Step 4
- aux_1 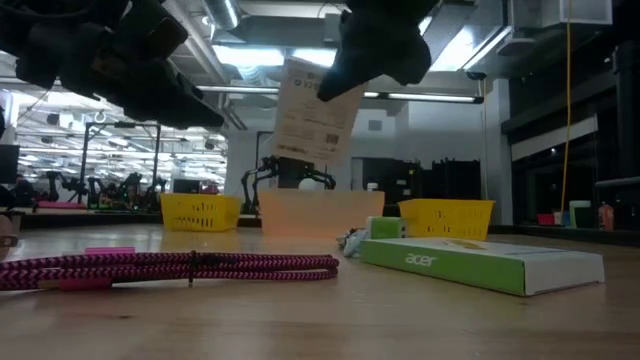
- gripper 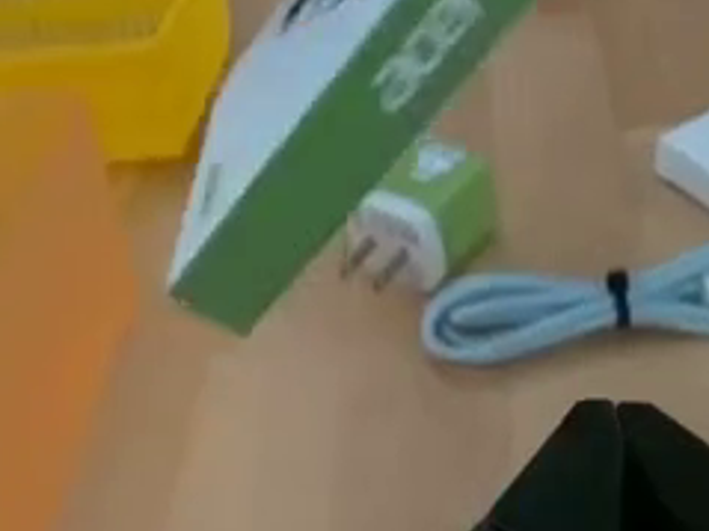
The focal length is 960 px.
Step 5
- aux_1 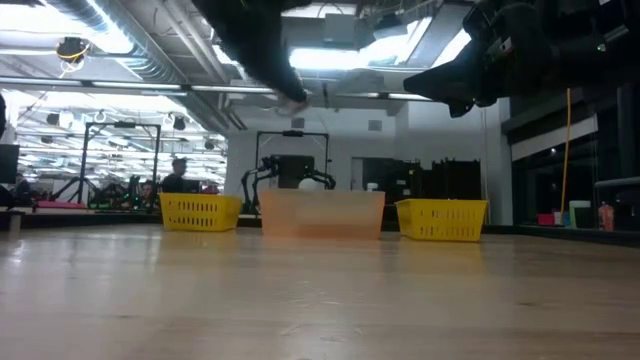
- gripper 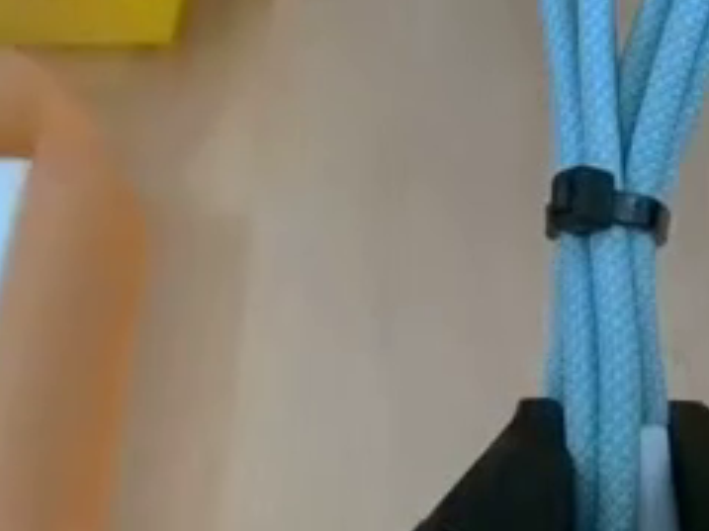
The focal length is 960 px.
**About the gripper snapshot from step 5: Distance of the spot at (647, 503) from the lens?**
The estimated depth of the spot at (647, 503) from the camera is 91 millimetres.

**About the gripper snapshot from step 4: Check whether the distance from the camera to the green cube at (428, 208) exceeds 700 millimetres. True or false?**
false

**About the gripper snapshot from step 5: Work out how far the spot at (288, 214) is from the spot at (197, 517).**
The Euclidean distance from the spot at (288, 214) to the spot at (197, 517) measures 89 millimetres.

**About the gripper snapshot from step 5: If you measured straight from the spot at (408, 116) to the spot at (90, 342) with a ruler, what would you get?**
From the spot at (408, 116) to the spot at (90, 342) it is 110 millimetres.

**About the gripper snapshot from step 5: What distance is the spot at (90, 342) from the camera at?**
The camera sees the spot at (90, 342) at a depth of 272 millimetres.

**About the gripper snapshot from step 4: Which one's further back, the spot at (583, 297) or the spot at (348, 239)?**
Comparing how far the spot at (583, 297) and the spot at (348, 239) are from the camera, the farther is the spot at (348, 239).

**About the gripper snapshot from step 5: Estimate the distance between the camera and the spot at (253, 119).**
The camera is separated from the spot at (253, 119) by 306 millimetres.

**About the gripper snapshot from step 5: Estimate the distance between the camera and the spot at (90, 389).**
The estimated depth of the spot at (90, 389) from the camera is 274 millimetres.

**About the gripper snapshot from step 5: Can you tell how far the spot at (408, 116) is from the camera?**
Measured from the camera, the spot at (408, 116) is 291 millimetres away.

